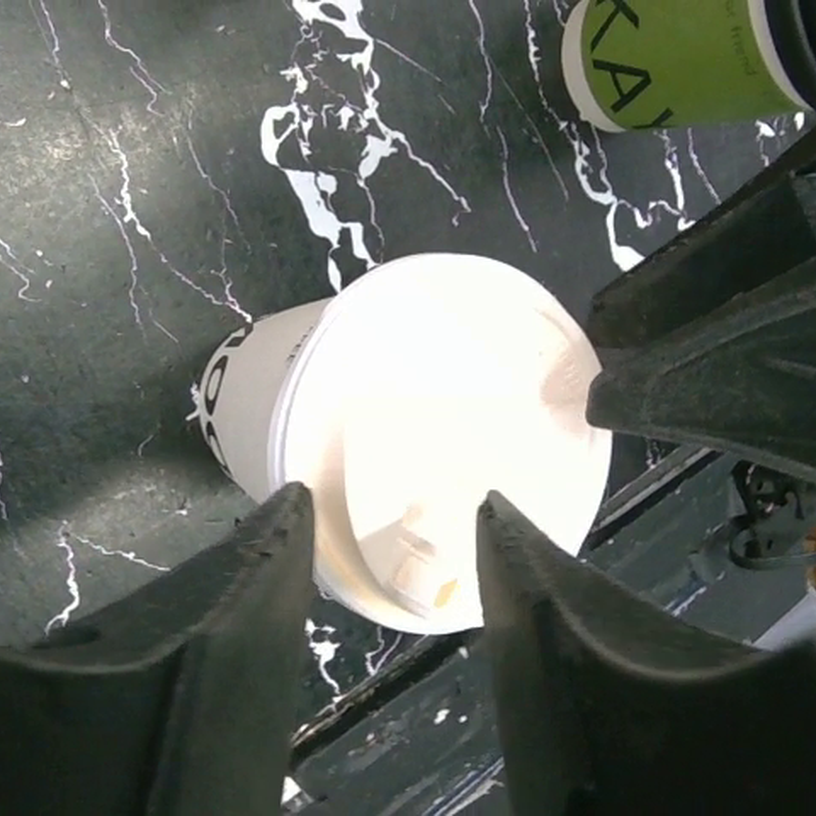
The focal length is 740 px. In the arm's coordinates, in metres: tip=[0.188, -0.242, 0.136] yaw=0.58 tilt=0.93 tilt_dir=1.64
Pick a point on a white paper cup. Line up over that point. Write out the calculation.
White paper cup: at (393, 395)
Spot straight below the gripper: (387, 501)
Error right in the image ≈ 0.004 m
Error up in the image ≈ 0.021 m
Image right, in the arm's axes = (cos(yaw), sin(yaw)) = (cos(0.58), sin(0.58)) = (0.836, 0.548)
Image up, in the arm's axes = (-sin(yaw), cos(yaw)) = (-0.548, 0.836)
Move = error right · image right + error up · image up = 0.004 · (0.836, 0.548) + 0.021 · (-0.548, 0.836) = (-0.008, 0.020) m
Goal = tip + move = (0.188, -0.242) + (-0.008, 0.020) = (0.180, -0.222) m
Length of the move = √((-0.008)² + 0.020²) = 0.022 m
Lined up before moving (within 0.02 m)? 0.022 ≥ 0.02, so no
